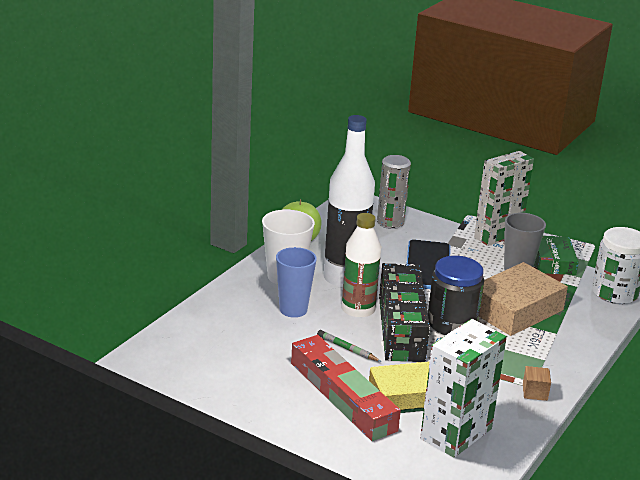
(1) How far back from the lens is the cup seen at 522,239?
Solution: Roughly 2.09 m.
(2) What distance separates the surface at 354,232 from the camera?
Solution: I'd estimate 1.95 m.
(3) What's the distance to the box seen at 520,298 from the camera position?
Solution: Depth: 1.98 m.
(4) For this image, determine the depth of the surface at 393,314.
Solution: Roughly 1.88 m.
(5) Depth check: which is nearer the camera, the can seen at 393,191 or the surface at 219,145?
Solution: The can seen at 393,191, I think.
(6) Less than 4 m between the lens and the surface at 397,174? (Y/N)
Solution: Y
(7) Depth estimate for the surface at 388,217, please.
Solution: About 2.25 m from the camera.
